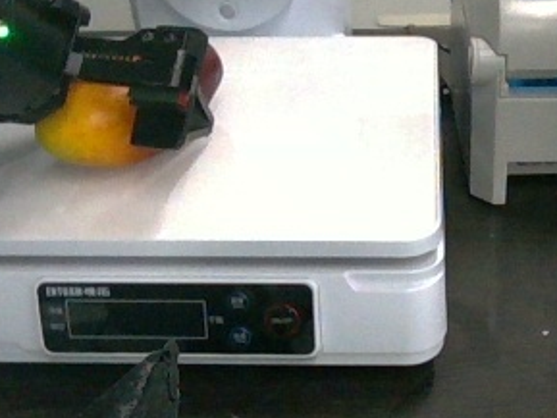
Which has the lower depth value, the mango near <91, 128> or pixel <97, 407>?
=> It looks like pixel <97, 407> is nearer.
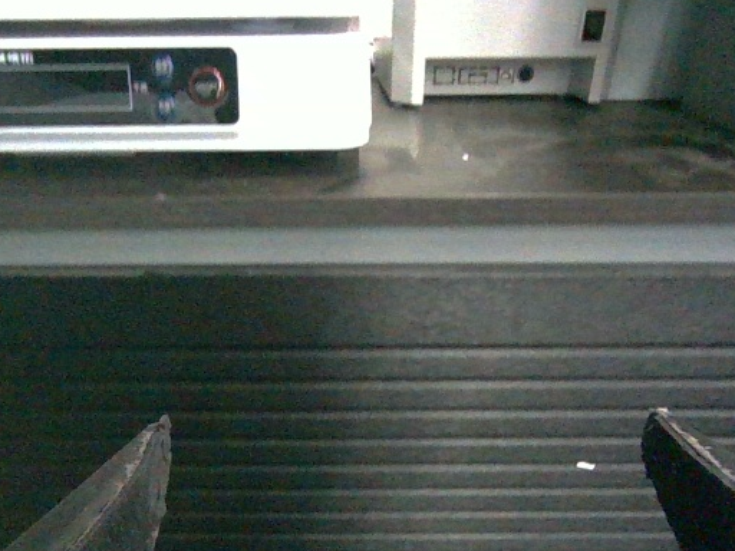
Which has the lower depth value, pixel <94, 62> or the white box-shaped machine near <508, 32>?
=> It looks like pixel <94, 62> is nearer.
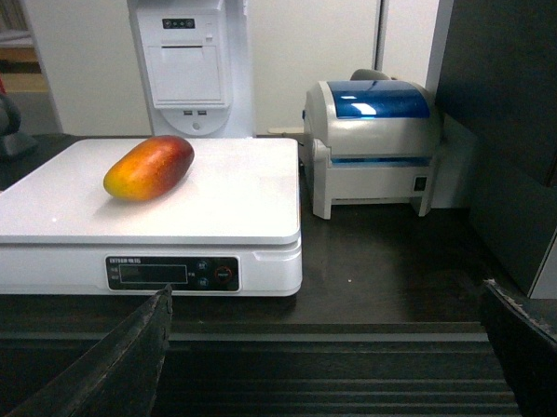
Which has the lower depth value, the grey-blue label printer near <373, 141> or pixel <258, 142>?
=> It looks like the grey-blue label printer near <373, 141> is nearer.
